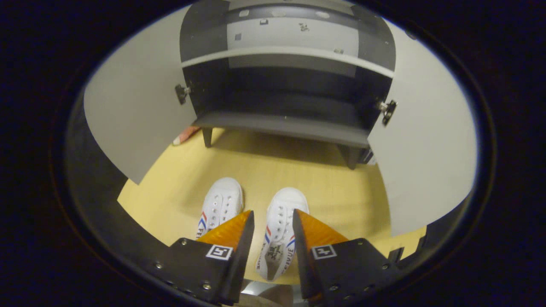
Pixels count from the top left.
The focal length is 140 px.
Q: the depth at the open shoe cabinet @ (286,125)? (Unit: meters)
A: ~0.298 m.
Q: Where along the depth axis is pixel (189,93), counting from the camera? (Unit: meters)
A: ~0.260 m.
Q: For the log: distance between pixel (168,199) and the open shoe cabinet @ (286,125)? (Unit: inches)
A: ~15.4 in.
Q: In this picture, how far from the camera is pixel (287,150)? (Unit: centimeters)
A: ~41.0 cm.
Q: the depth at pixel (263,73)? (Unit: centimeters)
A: ~43.4 cm.
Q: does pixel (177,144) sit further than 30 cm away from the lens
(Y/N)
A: Y.
